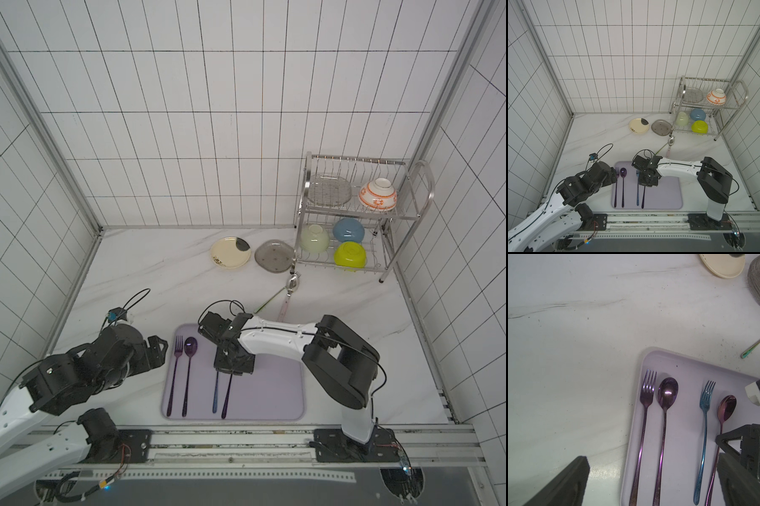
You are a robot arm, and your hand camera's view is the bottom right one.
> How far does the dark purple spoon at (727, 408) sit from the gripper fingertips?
About 24.9 centimeters straight-line.
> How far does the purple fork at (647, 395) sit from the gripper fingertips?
About 15.4 centimeters straight-line.
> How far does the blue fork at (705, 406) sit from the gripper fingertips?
About 22.5 centimeters straight-line.
